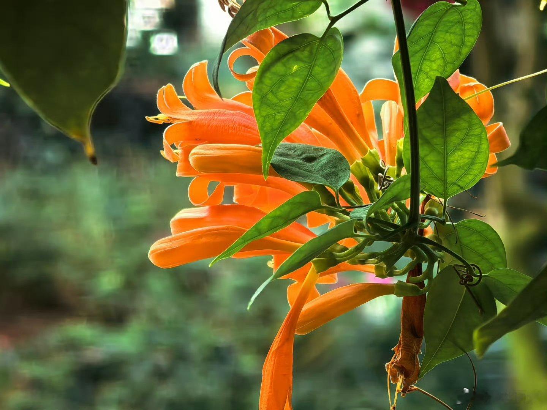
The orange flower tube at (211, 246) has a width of 1.0cm.
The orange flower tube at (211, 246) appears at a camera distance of 28.5cm.
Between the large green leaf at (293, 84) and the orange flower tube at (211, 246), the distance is 6.5cm.
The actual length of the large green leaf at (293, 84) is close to 4.7cm.
